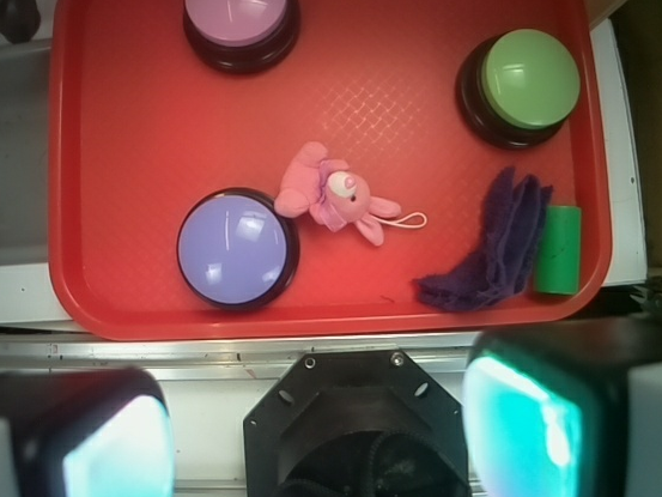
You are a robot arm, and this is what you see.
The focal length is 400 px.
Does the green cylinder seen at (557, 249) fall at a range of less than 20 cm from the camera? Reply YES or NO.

NO

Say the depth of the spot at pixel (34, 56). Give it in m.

It's about 0.290 m away.

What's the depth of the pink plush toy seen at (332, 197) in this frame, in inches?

10.2 in, roughly.

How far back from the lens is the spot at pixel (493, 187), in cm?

29.3 cm, roughly.

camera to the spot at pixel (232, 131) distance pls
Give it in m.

That's 0.292 m.

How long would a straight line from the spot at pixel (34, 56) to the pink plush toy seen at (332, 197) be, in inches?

approx 10.6 in

